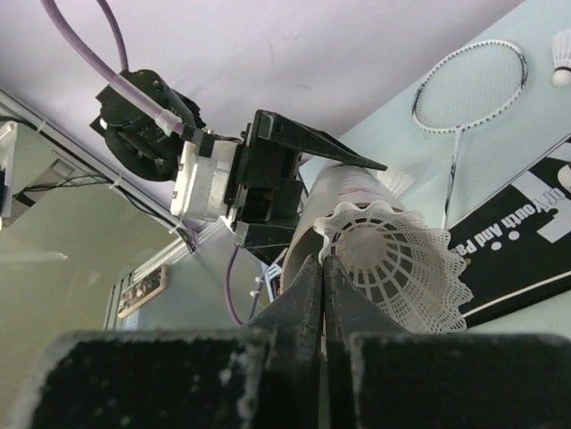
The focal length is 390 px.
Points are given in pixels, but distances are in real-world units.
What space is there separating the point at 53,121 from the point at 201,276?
0.40 meters

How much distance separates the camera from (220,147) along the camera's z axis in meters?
0.27

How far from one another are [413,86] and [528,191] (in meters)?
0.38

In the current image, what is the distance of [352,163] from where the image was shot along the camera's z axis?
1.078ft

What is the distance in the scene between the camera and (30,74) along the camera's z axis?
68.7cm

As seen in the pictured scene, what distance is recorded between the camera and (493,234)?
45.6cm

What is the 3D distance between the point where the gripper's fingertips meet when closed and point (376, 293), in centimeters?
3.9

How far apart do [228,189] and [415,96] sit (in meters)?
0.55

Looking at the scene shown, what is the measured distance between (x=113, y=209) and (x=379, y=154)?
2.174ft

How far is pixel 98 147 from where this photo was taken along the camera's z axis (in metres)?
0.78

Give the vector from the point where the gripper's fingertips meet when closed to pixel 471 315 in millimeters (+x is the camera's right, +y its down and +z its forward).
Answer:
(197, 96, 268)

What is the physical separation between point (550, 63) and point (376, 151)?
0.31 meters

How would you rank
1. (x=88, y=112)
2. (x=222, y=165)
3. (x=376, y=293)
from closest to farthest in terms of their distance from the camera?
(x=376, y=293) → (x=222, y=165) → (x=88, y=112)

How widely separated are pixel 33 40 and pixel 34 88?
0.08 metres

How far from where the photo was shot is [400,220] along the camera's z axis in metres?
0.16

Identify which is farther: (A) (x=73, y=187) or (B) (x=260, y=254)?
(A) (x=73, y=187)

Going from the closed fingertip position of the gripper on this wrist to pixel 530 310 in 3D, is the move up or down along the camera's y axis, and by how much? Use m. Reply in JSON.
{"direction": "down", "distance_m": 0.087}

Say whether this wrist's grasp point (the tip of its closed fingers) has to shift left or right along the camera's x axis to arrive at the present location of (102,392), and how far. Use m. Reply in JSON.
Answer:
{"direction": "left", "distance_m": 0.030}

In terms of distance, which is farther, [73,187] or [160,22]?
[73,187]

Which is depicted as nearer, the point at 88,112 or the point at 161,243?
the point at 88,112

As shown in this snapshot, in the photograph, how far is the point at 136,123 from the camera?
30.5 cm

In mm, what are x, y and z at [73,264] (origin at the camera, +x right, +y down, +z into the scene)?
(-560, 134, 1079)

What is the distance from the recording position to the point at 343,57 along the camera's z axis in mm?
761

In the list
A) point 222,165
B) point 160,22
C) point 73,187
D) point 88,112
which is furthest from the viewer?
point 73,187

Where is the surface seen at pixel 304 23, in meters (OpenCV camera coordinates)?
(0.037, -0.355, 0.712)

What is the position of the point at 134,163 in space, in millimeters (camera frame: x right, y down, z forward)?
(-129, -44, 345)

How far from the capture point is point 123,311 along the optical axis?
3.007 feet
